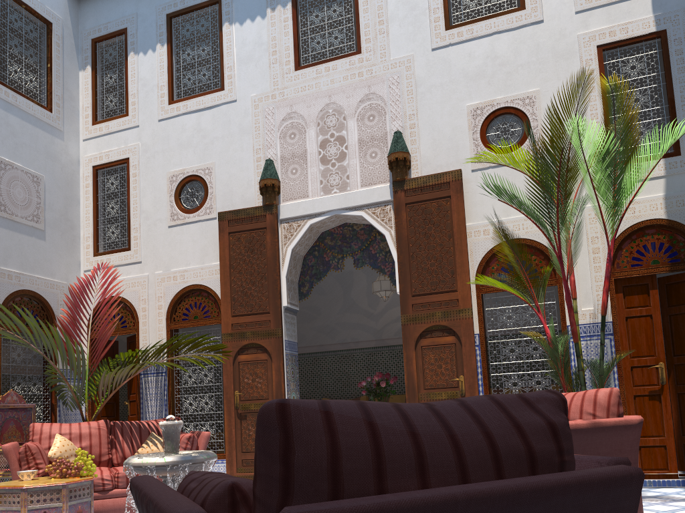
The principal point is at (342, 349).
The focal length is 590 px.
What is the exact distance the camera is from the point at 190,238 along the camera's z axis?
5.63 m

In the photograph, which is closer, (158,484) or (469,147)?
(158,484)

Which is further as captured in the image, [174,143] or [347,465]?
[174,143]

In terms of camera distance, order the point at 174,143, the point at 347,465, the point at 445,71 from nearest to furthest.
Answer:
the point at 347,465 → the point at 445,71 → the point at 174,143

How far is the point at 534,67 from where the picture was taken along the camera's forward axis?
4.64m

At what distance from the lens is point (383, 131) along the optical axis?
503cm

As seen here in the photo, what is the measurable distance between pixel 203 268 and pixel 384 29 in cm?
267

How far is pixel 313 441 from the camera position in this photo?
0.78m

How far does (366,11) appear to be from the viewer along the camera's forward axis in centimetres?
517

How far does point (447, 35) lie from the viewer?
4.89 m

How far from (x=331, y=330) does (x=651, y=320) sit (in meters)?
4.06

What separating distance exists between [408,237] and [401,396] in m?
2.63

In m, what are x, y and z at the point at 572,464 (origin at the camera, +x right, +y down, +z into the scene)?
(0.37, 0.19, 0.95)

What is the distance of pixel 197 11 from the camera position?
584cm

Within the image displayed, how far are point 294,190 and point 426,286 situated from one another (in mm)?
1547

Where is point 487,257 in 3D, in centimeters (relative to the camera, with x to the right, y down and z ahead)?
(115, -73, 464)

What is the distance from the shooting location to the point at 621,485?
2.85 ft

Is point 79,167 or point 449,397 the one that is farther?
point 79,167

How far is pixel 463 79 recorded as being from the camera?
4829mm

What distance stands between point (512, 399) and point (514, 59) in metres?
4.57

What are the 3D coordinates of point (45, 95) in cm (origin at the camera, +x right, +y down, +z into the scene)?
(-296, -253, 585)

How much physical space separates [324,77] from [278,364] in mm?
2614

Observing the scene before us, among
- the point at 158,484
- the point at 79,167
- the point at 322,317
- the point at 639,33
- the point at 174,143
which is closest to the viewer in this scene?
the point at 158,484
